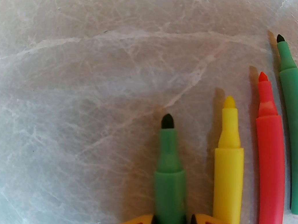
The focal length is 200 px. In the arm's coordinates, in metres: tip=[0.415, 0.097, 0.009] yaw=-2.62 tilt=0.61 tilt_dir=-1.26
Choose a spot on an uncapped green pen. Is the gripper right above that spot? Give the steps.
Uncapped green pen: at (168, 157)
Where the gripper would land: (174, 217)
Error right in the picture ≈ -0.003 m
Error up in the picture ≈ 0.032 m
Picture right, in the arm's axes = (cos(yaw), sin(yaw)) = (cos(-2.62), sin(-2.62)) = (-0.867, -0.498)
Picture up, in the arm's axes = (-sin(yaw), cos(yaw)) = (0.498, -0.867)
Move = error right · picture right + error up · picture up = -0.003 · (-0.867, -0.498) + 0.032 · (0.498, -0.867) = (0.019, -0.026) m
Target = tip + move = (0.415, 0.097) + (0.019, -0.026) = (0.434, 0.071) m
Length of the move = √(0.019² + (-0.026)²) = 0.032 m
Lined up (within 0.02 m)? 0.032 ≥ 0.02, so no
